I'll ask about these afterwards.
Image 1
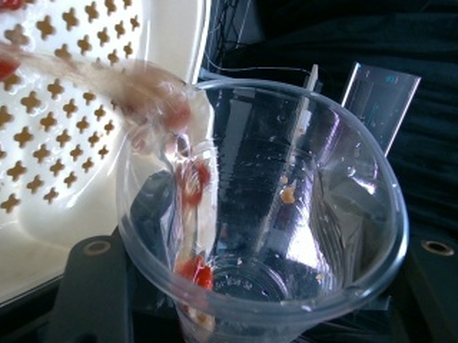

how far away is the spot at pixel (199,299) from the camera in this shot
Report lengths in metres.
Estimated at 0.06 m.
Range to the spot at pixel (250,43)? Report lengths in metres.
Somewhere near 2.19 m.
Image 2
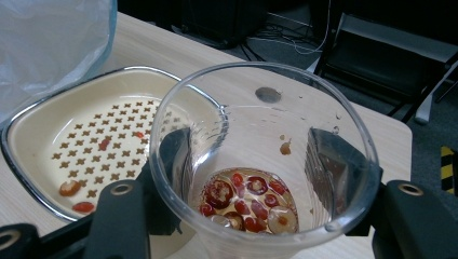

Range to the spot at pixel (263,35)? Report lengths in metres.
2.12 m, roughly.
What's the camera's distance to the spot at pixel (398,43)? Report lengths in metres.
Estimated at 1.15 m.
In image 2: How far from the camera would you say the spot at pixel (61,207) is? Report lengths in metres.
0.14 m or so.
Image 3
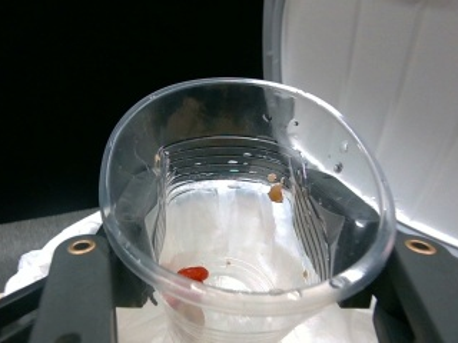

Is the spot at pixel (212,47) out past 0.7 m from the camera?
yes
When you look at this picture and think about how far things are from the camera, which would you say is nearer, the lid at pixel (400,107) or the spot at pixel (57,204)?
The closer one is the lid at pixel (400,107).
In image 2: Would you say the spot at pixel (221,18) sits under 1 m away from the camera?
no
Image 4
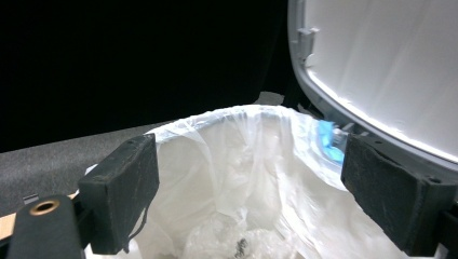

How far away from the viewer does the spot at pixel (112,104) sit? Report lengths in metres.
1.03 m, roughly.
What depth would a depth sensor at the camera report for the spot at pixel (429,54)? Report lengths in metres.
I'd estimate 0.14 m.
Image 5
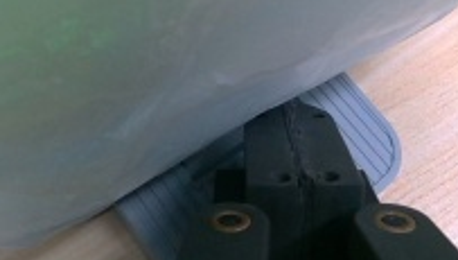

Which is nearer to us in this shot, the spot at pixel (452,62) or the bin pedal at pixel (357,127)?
Closer: the bin pedal at pixel (357,127)
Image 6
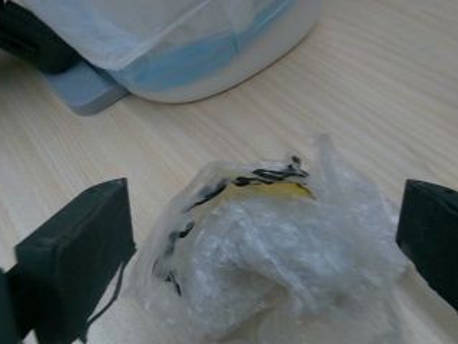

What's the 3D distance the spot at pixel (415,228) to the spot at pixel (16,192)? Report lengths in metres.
Roughly 0.19 m.
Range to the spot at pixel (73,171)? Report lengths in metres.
Its depth is about 0.18 m.
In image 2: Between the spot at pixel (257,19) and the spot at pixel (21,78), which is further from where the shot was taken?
The spot at pixel (257,19) is more distant.
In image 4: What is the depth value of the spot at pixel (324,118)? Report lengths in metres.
It's about 0.24 m away.
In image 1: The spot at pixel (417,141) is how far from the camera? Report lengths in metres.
Roughly 2.01 m from the viewpoint.
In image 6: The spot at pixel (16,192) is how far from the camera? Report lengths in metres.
That's 0.17 m.
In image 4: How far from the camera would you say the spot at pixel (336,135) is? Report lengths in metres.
Depth: 0.21 m.
